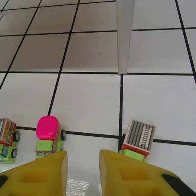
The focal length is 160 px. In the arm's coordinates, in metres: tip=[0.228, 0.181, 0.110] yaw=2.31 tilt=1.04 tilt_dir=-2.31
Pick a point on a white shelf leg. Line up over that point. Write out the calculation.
White shelf leg: pixel (125, 36)
Going straight down, the gripper lands at: (98, 180)
Gap right in the image: about 0.048 m
Gap up in the image: about 0.137 m
Image right, in the arm's axes = (cos(yaw), sin(yaw)) = (cos(2.31), sin(2.31)) = (-0.674, 0.739)
Image up, in the arm's axes = (-sin(yaw), cos(yaw)) = (-0.739, -0.674)
Move = gap right * image right + gap up * image up = 0.048 * (-0.674, 0.739) + 0.137 * (-0.739, -0.674) = (-0.134, -0.057) m
Target = tip + move = (0.228, 0.181) + (-0.134, -0.057) = (0.094, 0.124) m
Distance to move = sqrt((-0.134)^2 + (-0.057)^2) = 0.146 m
Lined up before moving (within 0.02 m)? 0.146 >= 0.02, so no
